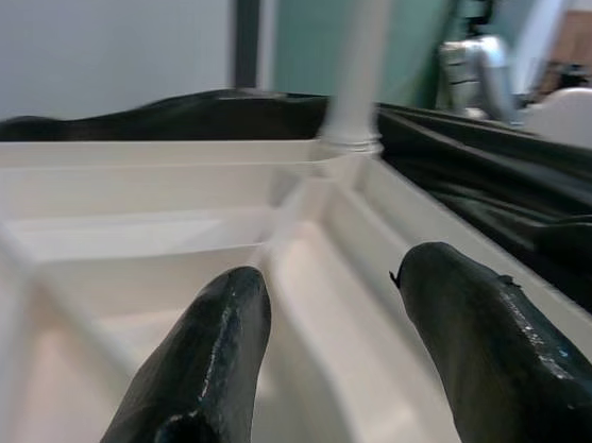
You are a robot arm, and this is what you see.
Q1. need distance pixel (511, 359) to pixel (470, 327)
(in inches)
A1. 0.4 inches

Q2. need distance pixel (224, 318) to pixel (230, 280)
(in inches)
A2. 0.6 inches

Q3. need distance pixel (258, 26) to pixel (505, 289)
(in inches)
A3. 32.2 inches

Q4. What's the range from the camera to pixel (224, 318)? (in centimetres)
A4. 7.1 centimetres

